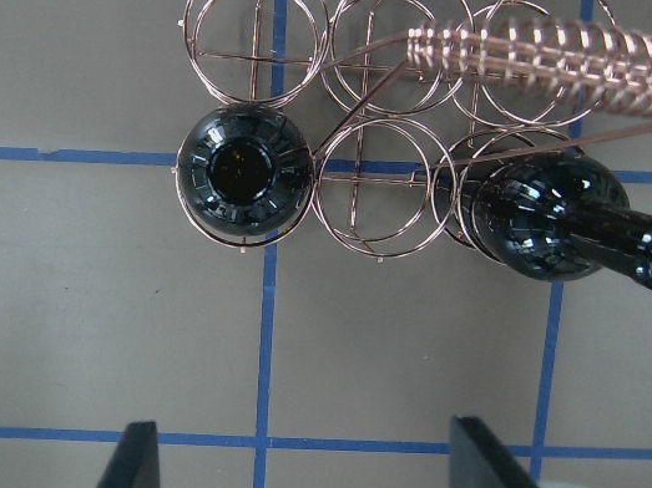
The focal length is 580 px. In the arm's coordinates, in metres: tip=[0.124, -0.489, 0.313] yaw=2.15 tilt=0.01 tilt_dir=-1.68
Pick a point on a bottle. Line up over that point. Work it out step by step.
Bottle: pixel (552, 215)
Going straight down, the gripper lands at: (278, 266)
Error right in the image ≈ 0.134 m
Error up in the image ≈ 0.051 m
Image right, in the arm's axes = (cos(yaw), sin(yaw)) = (cos(2.15), sin(2.15)) = (-0.547, 0.837)
Image up, in the arm's axes = (-sin(yaw), cos(yaw)) = (-0.837, -0.547)
Move = error right × image right + error up × image up = 0.134 × (-0.547, 0.837) + 0.051 × (-0.837, -0.547) = (-0.116, 0.084) m
Goal = tip + move = (0.124, -0.489) + (-0.116, 0.084) = (0.008, -0.405) m
Length of the move = √((-0.116)² + 0.084²) = 0.143 m
Lined up before the move (within 0.02 m)? 0.143 ≥ 0.02, so no
